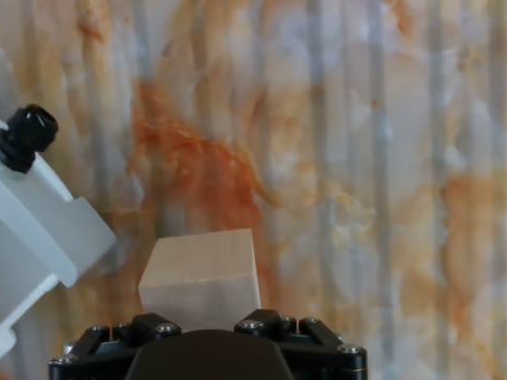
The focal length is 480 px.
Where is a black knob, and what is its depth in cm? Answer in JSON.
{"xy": [15, 143], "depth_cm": 27.0}
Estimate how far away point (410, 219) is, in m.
0.341
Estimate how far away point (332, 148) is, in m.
0.338
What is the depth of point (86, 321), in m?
0.366
